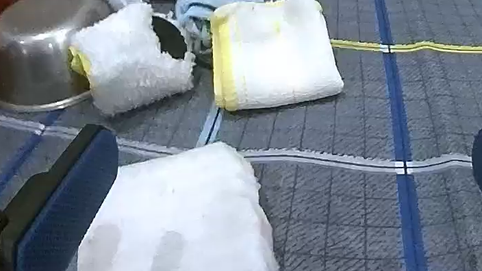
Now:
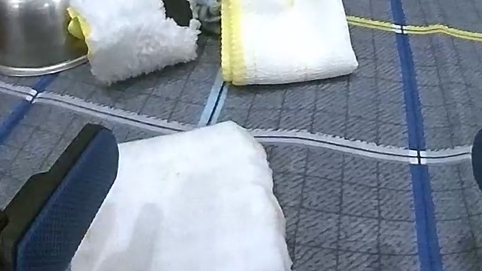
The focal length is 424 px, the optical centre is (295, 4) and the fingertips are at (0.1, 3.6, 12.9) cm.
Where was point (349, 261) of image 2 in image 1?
[336, 266]
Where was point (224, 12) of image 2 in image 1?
[215, 43]
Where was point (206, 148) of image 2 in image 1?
[197, 166]
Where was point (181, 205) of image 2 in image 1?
[176, 217]
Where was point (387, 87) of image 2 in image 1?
[374, 104]
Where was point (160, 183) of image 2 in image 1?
[157, 198]
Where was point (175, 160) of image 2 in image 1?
[170, 177]
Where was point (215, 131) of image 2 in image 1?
[206, 151]
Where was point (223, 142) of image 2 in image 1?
[213, 160]
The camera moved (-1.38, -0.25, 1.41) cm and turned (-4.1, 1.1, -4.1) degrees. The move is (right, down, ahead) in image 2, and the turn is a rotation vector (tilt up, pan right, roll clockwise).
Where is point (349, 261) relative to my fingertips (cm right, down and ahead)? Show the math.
Match in image 1: (336, 266)
Lens distortion: too large to triangulate
Depth by eye ≈ 13.6 cm
Right of the camera ≈ 2.0 cm
Down from the camera ≈ 9.6 cm
Offset = (right, down, depth) − fingertips = (2.0, 9.6, 13.6) − (0.1, 3.6, 12.9) = (1.9, 6.0, 0.7) cm
Is that point where the fingertips would close? no
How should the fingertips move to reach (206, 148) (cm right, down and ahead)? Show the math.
Match in image 1: (197, 166)
Lens distortion: too large to triangulate
Depth by eye ≈ 15.0 cm
Right of the camera ≈ -3.3 cm
Down from the camera ≈ 5.4 cm
Offset = (right, down, depth) − fingertips = (-3.3, 5.4, 15.0) − (0.1, 3.6, 12.9) = (-3.4, 1.8, 2.1) cm
Is that point where the fingertips would close? no
